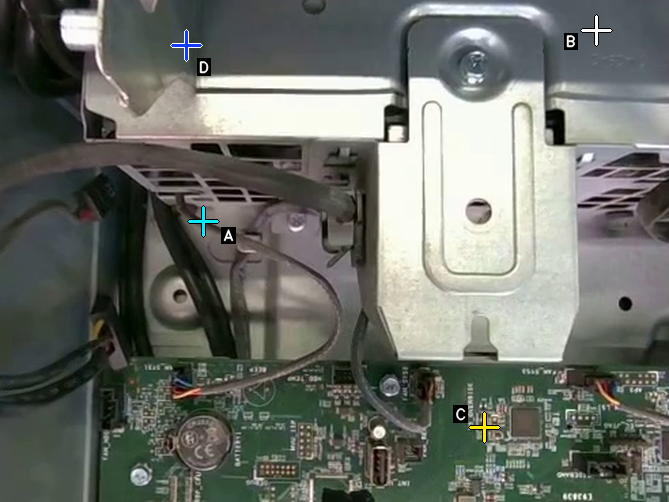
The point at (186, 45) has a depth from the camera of 0.123 metres.
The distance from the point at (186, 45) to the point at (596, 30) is 0.099 metres.
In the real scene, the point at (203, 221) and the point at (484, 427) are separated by 0.138 metres, point to point.
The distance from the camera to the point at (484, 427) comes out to 0.208 metres.
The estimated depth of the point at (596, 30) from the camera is 0.138 metres.
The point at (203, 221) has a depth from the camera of 0.219 metres.
